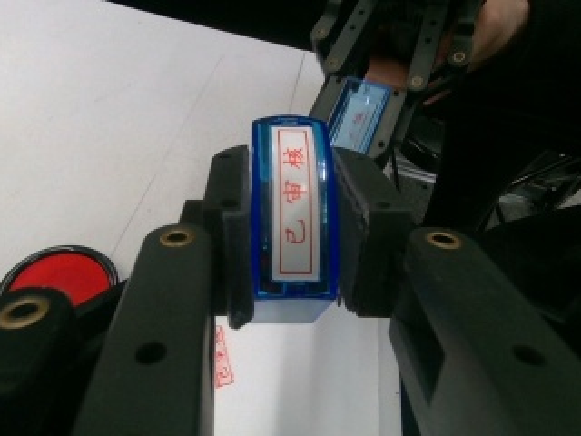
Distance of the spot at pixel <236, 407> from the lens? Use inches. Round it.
8
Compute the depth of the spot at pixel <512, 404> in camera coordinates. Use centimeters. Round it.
5
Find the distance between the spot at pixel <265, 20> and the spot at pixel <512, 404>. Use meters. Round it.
0.57
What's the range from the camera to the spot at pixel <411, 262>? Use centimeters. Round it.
8
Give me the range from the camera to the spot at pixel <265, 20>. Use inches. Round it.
21
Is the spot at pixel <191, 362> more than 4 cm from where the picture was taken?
Yes
